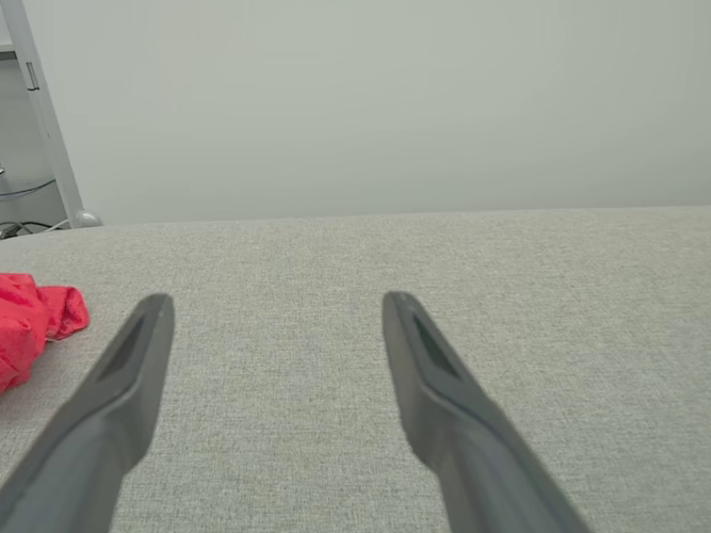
| point [175, 269] or point [667, 80] in front | Point [175, 269] |
| est. distance point [332, 196] to point [175, 269] | 0.36 m |
| Euclidean point [616, 436]–point [9, 206] | 1.41 m |
| depth at point [616, 436] | 0.27 m |
| point [9, 206] camera depth | 1.21 m |
